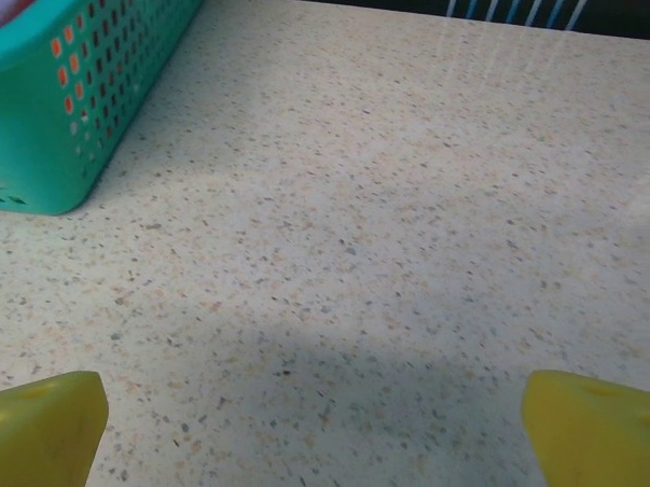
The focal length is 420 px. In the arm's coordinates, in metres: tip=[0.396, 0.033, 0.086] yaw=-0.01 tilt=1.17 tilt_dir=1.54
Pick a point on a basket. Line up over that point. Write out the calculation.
Basket: at (54, 85)
Where the gripper would land: (302, 468)
Gap right in the picture: about -0.101 m
Gap up in the picture: about 0.119 m
Picture right, in the arm's axes = (cos(yaw), sin(yaw)) = (cos(-0.01), sin(-0.01)) = (1.000, -0.010)
Picture up, in the arm's axes = (-sin(yaw), cos(yaw)) = (0.010, 1.000)
Move = gap right * picture right + gap up * picture up = -0.101 * (1.000, -0.010) + 0.119 * (0.010, 1.000) = (-0.100, 0.120) m
New position = tip + move = (0.396, 0.033) + (-0.100, 0.120) = (0.296, 0.153) m
Distance to move = sqrt((-0.100)^2 + 0.120^2) = 0.156 m
Lined up to begin with (within 0.02 m)? 0.156 >= 0.02, so no
